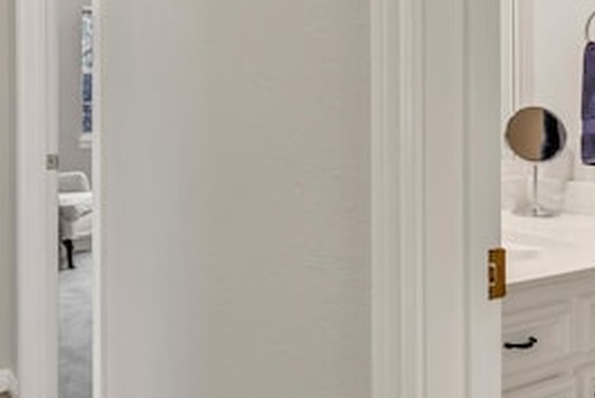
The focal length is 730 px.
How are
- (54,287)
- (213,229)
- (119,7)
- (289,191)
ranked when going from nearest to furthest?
(289,191)
(213,229)
(119,7)
(54,287)

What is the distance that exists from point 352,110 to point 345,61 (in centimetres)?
6

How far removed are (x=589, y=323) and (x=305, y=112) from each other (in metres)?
0.88

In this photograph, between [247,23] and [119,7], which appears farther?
[119,7]

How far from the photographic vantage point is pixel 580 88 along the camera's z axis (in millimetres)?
2278

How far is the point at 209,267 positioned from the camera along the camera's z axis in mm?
1240

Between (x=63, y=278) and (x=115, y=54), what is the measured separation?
3331 millimetres

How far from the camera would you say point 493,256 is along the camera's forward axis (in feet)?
2.86

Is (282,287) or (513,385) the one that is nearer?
(282,287)

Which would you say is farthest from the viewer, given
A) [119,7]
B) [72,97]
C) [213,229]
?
[72,97]

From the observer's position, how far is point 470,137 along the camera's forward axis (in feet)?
2.74

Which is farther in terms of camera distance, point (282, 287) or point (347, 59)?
point (282, 287)

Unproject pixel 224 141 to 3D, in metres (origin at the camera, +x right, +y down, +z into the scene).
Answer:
(-0.12, -0.09, 1.17)

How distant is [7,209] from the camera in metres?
2.66

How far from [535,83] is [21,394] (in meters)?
2.02

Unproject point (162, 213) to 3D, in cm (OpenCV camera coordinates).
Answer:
(-26, 3, 140)

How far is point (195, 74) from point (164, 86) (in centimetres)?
14

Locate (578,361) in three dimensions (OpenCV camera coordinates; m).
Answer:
(0.53, 0.31, 1.54)

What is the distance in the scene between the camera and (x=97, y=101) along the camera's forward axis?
66.8 inches

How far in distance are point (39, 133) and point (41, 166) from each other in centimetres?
12

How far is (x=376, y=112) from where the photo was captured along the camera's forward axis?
2.72 feet

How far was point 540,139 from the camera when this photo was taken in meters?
2.22

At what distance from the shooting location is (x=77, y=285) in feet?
14.6
